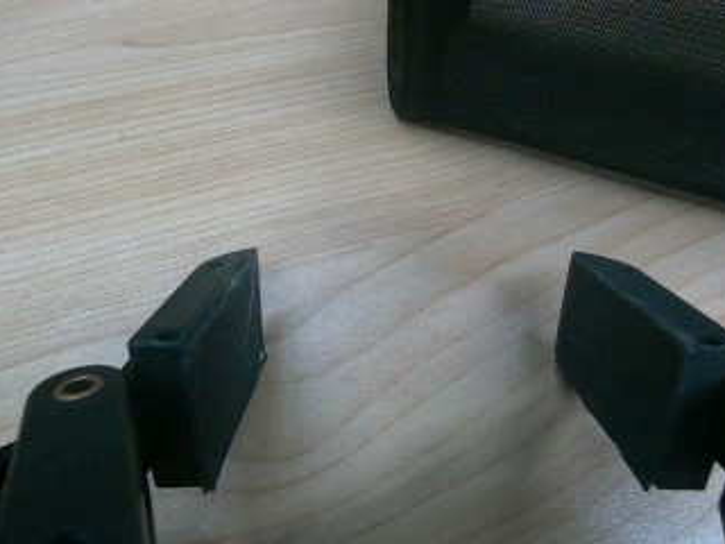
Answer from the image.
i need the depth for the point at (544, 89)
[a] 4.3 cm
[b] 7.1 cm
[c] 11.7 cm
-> c
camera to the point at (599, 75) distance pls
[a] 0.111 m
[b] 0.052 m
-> a
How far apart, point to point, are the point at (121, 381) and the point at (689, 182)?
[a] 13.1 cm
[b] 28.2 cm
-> a
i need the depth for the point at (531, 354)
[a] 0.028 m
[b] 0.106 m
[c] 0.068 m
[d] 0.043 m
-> b
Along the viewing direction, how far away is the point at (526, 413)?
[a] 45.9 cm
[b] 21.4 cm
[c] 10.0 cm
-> c
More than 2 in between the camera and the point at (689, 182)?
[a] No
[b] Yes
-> b
